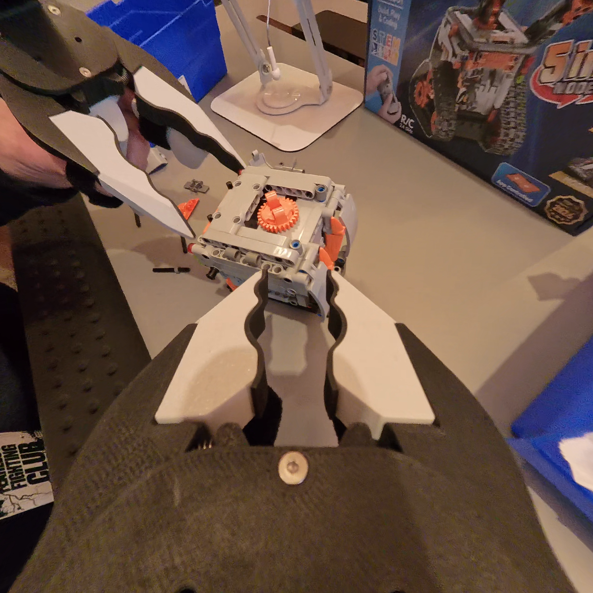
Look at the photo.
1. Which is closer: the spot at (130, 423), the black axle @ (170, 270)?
spot at (130, 423)
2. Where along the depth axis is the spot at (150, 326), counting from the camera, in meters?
0.266
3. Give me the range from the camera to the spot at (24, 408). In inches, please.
9.3
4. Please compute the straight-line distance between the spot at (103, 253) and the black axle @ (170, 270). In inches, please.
4.0
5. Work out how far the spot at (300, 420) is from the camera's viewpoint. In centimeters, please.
20.8
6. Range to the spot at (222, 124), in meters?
0.409
